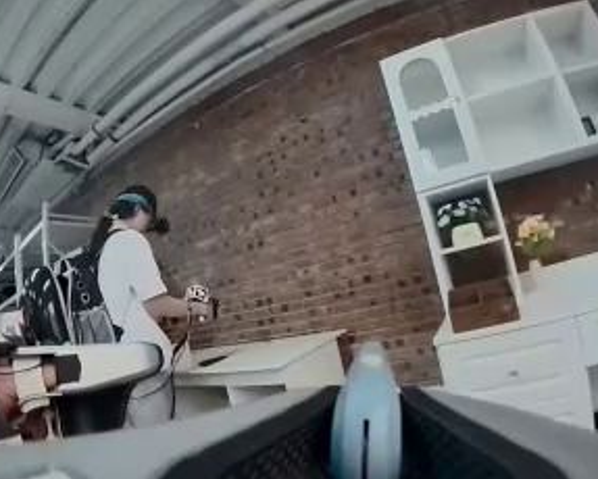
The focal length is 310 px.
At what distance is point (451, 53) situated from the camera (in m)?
1.190

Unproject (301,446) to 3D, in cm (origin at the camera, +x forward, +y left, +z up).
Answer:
(8.7, 0.2, -6.3)

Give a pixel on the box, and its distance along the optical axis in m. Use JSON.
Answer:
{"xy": [478, 307], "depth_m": 0.758}

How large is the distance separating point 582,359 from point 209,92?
8.782ft

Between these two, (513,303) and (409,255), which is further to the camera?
(409,255)

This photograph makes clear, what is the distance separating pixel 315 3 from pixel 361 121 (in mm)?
759

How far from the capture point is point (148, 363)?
0.232 meters

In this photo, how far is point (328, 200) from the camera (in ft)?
5.739

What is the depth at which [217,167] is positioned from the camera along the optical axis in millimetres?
2201

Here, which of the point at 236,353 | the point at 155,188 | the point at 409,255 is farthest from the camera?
the point at 155,188

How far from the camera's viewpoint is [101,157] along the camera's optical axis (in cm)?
272.7

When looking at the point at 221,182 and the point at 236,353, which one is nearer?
the point at 236,353

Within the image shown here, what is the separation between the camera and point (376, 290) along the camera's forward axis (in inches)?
62.36

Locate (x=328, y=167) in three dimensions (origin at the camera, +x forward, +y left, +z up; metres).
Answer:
(1.759, -0.159, 0.410)

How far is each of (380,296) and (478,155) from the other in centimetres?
86.1

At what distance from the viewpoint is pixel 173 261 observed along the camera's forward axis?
2390 mm

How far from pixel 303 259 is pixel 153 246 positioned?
1407 millimetres

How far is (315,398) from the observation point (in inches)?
4.08
